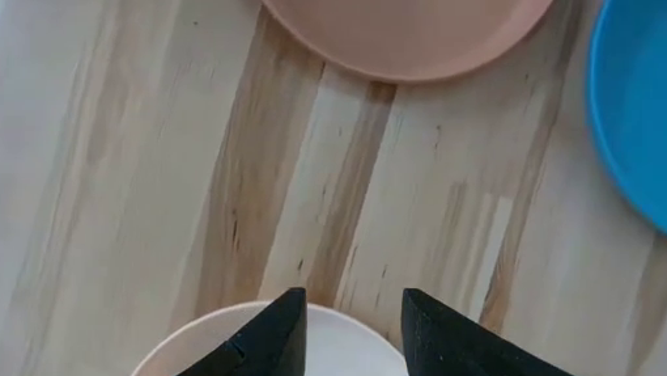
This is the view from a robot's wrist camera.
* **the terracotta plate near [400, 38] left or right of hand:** Right
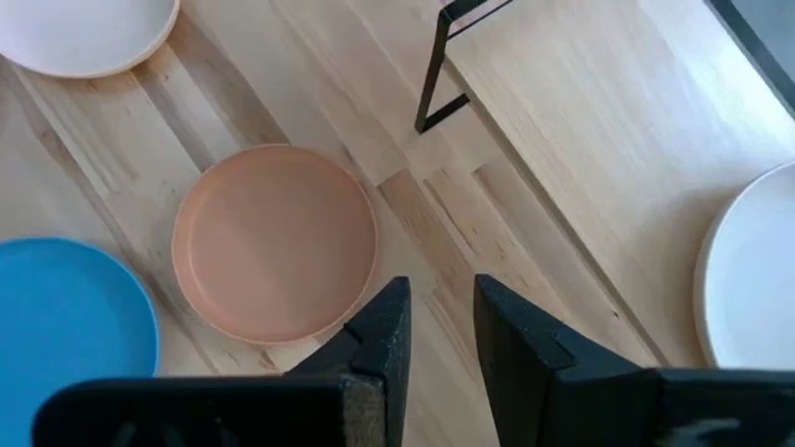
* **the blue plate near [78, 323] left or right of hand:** Left
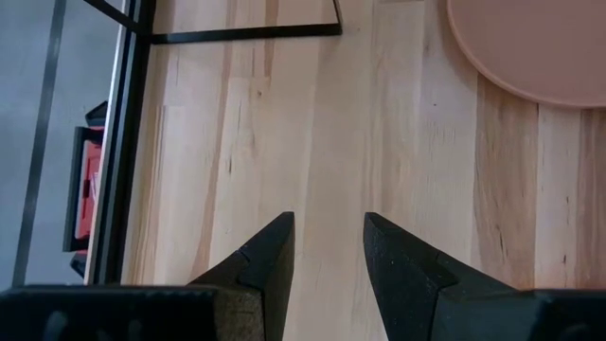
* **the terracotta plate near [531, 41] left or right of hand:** Right
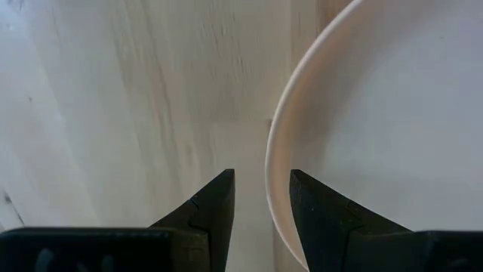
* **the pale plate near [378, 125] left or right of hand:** Right
